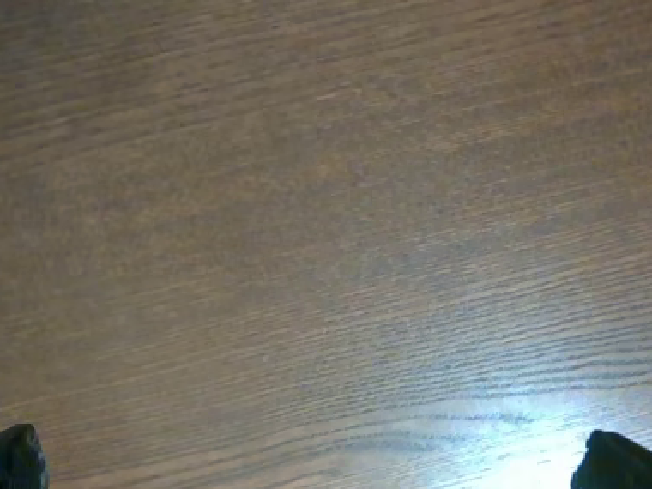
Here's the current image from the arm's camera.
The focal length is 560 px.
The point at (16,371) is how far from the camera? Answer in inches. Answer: 9.9in.
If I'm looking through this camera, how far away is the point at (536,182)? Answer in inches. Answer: Estimated at 10.2in.
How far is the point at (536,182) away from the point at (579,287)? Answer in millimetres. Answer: Around 53mm.
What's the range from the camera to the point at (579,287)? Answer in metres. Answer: 0.262m from the camera.
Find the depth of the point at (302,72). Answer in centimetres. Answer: About 25.0cm.
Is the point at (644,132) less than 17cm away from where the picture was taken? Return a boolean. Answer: False
